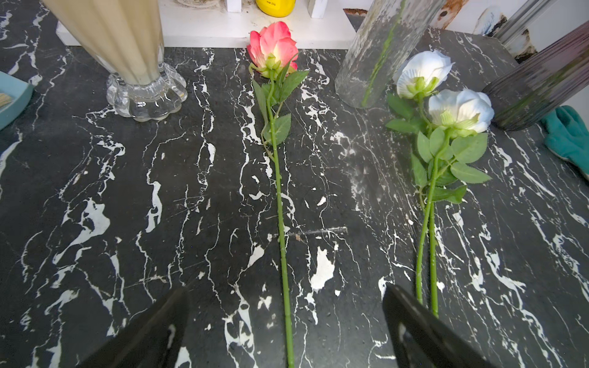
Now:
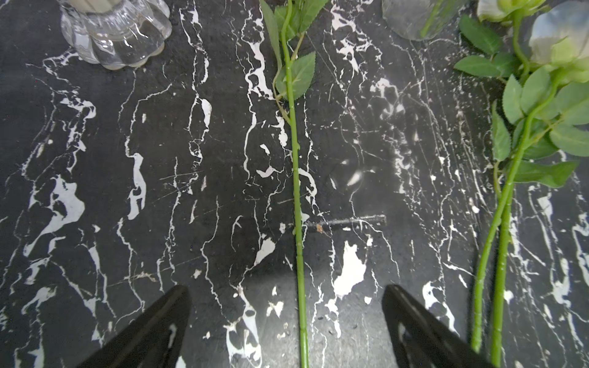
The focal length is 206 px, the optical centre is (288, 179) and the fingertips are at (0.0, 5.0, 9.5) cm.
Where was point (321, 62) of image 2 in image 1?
[295, 120]
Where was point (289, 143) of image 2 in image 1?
[273, 174]
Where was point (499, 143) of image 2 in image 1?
[418, 174]
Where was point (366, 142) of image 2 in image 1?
[329, 174]
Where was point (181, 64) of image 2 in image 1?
[193, 119]
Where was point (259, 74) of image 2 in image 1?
[251, 127]
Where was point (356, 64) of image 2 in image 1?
[319, 122]
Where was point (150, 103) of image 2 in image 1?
[168, 145]
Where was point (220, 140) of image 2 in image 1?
[221, 172]
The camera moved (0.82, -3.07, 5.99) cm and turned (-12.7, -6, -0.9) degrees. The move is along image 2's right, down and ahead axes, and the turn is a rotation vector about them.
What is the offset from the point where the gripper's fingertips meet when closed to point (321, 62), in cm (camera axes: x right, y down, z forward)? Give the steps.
Match in image 1: (295, 120)
Lens distortion: small
Corrected for the turn = (295, 120) rotated by (12.7, 6, 0.9) degrees = (320, 66)
Disparity in y = 66 - 62 = 4 px, too small to triangulate
Depth ≈ 21.6 cm
Right of the camera ≈ 3.5 cm
Down from the camera ≈ -11.5 cm
Offset = (right, down, depth) - fingertips = (3.5, -11.5, 21.6) - (0.0, 5.0, 9.5) = (3.5, -16.5, 12.1) cm
Is that point where the fingertips would close? no
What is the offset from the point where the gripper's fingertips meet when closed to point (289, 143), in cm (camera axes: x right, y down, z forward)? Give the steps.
Match in image 1: (273, 174)
Lens distortion: small, but non-square pixels can throw off triangulation
Depth ≈ 19.3 cm
Right of the camera ≈ 0.1 cm
Down from the camera ≈ -3.2 cm
Offset = (right, down, depth) - fingertips = (0.1, -3.2, 19.3) - (0.0, 5.0, 9.5) = (0.1, -8.2, 9.8) cm
Is that point where the fingertips would close? no
